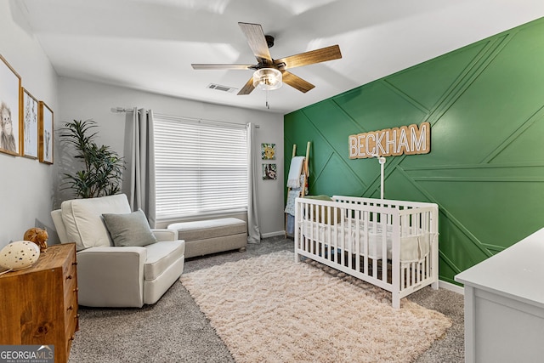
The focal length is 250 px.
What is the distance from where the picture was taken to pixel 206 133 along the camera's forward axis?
4.00 meters

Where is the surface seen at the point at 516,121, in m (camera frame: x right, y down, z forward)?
(2.00, -0.49, 2.04)

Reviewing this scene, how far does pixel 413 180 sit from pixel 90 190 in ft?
12.0

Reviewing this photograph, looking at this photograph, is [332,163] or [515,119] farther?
[332,163]

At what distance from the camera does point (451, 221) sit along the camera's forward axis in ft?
7.99

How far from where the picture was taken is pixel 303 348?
161 centimetres

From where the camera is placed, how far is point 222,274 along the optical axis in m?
2.84

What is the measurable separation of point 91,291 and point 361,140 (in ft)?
10.7

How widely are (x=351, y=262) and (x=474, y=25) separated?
231cm

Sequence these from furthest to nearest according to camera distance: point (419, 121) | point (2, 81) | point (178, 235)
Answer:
point (178, 235) → point (419, 121) → point (2, 81)

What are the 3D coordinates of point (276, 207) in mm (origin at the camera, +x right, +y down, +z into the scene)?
(88, 481, 4711)

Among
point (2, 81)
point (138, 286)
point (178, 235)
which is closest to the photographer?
point (2, 81)

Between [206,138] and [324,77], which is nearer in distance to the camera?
[324,77]

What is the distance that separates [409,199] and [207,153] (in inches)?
115

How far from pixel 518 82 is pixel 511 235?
1247mm

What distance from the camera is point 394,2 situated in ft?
5.65

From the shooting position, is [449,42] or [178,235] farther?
[178,235]

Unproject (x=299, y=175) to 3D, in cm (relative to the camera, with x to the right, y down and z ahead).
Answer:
(47, -10, 424)

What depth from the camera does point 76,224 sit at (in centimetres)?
212

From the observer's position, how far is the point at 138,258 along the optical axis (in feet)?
6.63

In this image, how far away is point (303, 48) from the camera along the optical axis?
2311 millimetres

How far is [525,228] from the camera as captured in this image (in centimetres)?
200

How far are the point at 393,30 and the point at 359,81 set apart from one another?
3.57 feet
